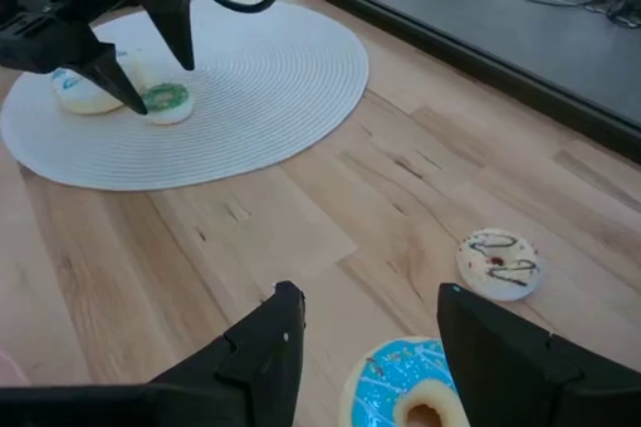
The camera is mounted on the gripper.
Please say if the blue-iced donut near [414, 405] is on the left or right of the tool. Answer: It's right for the blue-iced donut near [414, 405].
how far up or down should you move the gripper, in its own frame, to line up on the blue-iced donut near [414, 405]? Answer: The gripper should go 0.088 meters down.
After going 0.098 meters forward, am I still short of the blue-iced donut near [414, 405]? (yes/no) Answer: no
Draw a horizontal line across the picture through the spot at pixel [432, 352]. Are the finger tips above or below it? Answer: The finger tips appear above the spot at pixel [432, 352] in the picture.
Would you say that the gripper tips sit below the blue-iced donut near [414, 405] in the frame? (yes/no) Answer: No.
